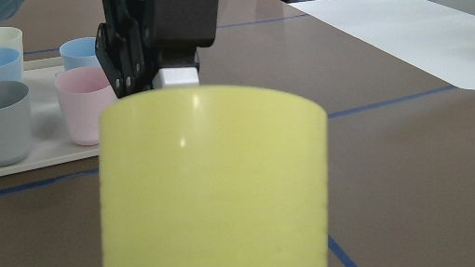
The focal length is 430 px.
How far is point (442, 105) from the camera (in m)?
0.65
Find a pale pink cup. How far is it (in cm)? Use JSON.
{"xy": [81, 81], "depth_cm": 56.2}
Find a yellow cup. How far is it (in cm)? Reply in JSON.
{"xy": [214, 170], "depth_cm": 12.8}
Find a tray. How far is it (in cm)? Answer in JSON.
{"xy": [52, 147], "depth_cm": 54.8}
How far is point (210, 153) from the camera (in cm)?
12.9
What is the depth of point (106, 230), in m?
0.15
